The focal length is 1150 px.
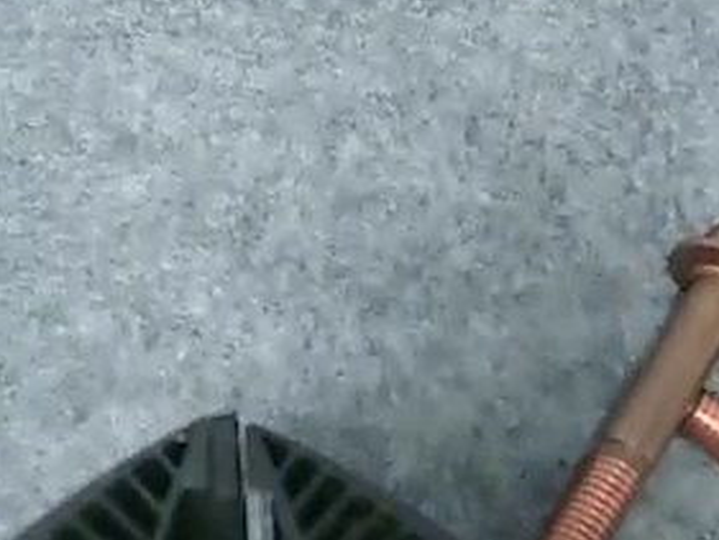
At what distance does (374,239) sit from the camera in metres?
0.199

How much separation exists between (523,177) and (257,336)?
0.059 meters

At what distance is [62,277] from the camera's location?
185 mm

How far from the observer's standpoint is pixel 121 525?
112 millimetres

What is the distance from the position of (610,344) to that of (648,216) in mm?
28

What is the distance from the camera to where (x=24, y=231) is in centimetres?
18.7

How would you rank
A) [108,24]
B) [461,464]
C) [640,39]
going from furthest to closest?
[640,39] → [108,24] → [461,464]

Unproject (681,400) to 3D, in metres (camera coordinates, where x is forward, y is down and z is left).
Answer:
(0.187, 0.021, -0.051)

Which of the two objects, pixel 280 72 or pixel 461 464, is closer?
pixel 461 464

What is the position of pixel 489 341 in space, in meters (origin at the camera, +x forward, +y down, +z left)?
(0.196, 0.012, -0.022)

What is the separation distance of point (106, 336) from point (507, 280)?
6.9cm

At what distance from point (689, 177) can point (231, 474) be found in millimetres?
129

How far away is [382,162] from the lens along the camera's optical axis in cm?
20.6

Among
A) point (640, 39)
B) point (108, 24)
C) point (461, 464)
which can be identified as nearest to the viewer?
point (461, 464)

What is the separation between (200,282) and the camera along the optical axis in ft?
0.622

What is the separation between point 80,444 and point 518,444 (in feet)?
0.229

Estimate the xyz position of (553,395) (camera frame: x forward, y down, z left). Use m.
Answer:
(0.194, 0.021, -0.032)

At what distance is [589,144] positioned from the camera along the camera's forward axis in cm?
21.7

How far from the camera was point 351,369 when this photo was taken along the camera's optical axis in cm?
18.9

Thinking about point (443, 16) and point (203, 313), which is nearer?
point (203, 313)

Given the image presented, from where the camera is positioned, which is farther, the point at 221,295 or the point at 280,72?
the point at 280,72

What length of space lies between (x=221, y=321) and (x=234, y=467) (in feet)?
0.219

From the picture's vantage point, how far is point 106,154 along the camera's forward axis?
19.6 centimetres
